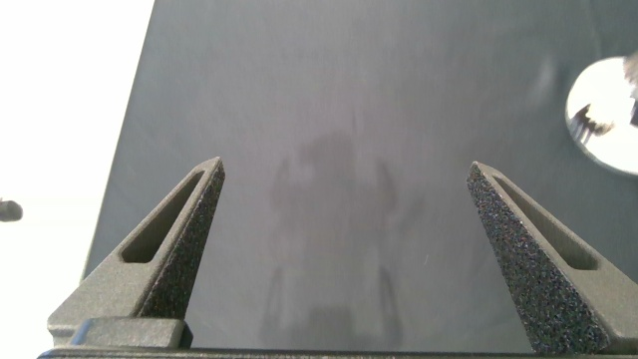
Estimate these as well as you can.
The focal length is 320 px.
Prompt: Does the camera see the point at (315, 318) at a greater distance than the point at (153, 149)?
Response: no

Prompt: Is the point at (468, 123) further away from the camera than the point at (118, 255)?
Response: yes

Prompt: Tell me how far it is between the point at (315, 318) and the point at (468, 123). A rough figure will do.
Response: ~28 cm

Prompt: How far away from the viewer does the point at (312, 44) sit? A rough figure will do.
Response: ~42 cm

Prompt: Estimate depth: the point at (245, 142). A rough figure will do.
Response: ~38 cm

Prompt: How far is the point at (353, 120) to the point at (312, 44)? A rough figure will do.
Response: ~12 cm

Prompt: From this vantage point, how far off is the point at (353, 120)? A rough figure will do.
Response: ~39 cm

